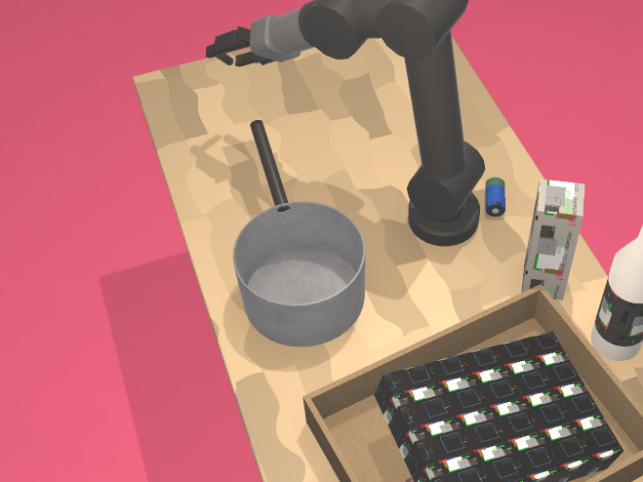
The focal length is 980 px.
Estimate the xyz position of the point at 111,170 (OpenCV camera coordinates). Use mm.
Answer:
(-555, -187, 2613)

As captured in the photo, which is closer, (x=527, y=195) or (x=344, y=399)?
(x=344, y=399)

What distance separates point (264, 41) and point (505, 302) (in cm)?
54.2

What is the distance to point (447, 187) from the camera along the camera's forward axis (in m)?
1.506

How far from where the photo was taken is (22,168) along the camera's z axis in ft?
8.644

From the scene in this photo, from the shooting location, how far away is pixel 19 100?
2.801 metres

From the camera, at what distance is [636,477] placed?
1.334 m

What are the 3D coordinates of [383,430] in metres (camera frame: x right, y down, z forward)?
(0.090, 0.273, 1.404)

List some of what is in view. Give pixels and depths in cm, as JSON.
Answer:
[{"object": "box", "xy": [553, 236], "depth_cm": 141.8}, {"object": "pot", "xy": [299, 265], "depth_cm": 159.9}]

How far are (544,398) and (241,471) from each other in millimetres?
898

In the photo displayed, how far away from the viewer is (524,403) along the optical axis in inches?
52.02

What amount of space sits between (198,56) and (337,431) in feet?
5.674

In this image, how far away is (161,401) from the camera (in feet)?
7.100

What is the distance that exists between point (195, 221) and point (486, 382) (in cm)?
60.3

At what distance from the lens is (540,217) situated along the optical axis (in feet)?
4.566

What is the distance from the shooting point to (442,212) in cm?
155.2
